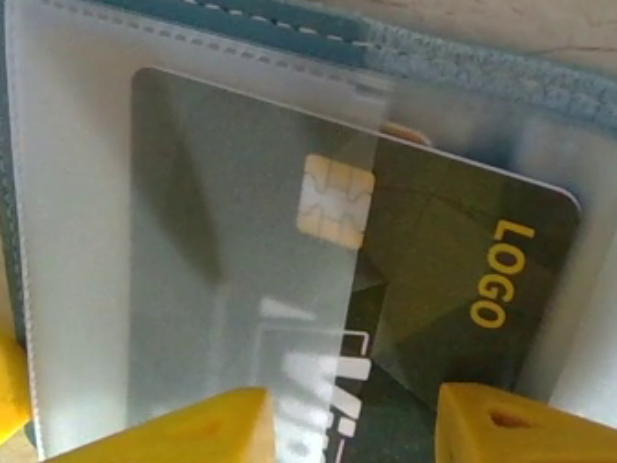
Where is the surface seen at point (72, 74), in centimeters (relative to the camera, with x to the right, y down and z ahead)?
(-3.2, -2.1, 9.7)

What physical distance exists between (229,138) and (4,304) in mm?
73

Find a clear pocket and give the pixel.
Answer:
(222, 171)

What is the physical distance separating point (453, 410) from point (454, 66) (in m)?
0.039

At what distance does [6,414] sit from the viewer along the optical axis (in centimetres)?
13.9

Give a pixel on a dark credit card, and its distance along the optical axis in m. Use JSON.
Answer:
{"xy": [460, 246], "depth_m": 0.082}

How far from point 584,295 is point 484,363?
0.016m

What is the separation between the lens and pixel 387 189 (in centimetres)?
8.3

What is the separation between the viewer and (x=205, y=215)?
0.317 feet

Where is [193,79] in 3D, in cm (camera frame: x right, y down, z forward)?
(-1.4, -1.9, 8.8)

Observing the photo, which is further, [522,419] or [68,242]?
[68,242]

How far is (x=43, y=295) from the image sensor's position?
0.396ft

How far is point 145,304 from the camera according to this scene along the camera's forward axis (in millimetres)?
110

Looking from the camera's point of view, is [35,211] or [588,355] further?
[35,211]

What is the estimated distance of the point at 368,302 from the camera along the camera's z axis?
0.092 metres

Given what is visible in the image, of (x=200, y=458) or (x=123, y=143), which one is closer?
(x=200, y=458)

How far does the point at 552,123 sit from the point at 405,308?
0.098 feet

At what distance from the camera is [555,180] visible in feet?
0.244

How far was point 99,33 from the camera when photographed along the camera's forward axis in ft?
0.301
